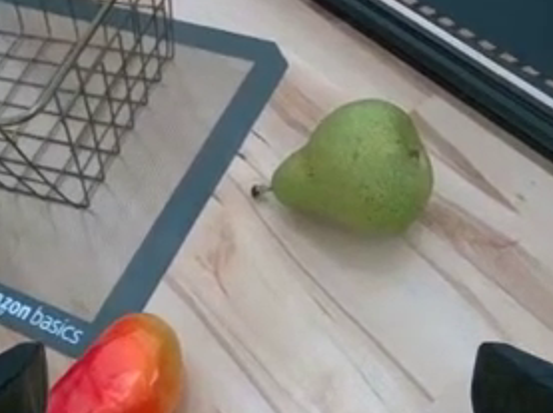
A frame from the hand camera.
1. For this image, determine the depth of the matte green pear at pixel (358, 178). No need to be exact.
About 37 centimeters.
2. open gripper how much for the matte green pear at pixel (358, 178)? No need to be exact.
About 8 centimeters.
